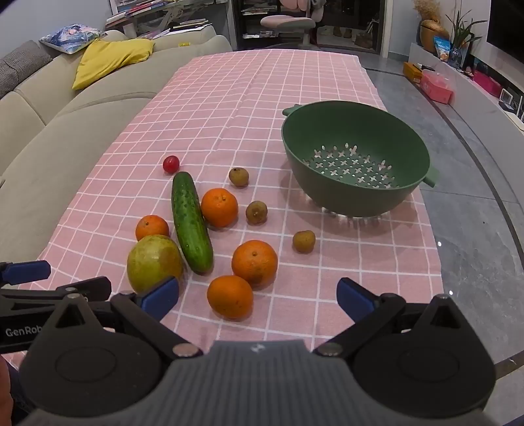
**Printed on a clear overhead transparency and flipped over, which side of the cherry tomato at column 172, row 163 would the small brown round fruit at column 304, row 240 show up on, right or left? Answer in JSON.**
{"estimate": "left"}

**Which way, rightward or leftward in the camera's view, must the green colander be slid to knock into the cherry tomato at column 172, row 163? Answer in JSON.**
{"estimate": "leftward"}

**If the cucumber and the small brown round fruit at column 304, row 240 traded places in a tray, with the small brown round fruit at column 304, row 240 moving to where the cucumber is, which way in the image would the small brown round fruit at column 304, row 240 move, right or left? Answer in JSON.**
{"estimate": "left"}

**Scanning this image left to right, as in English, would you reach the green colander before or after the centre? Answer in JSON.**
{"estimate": "after"}

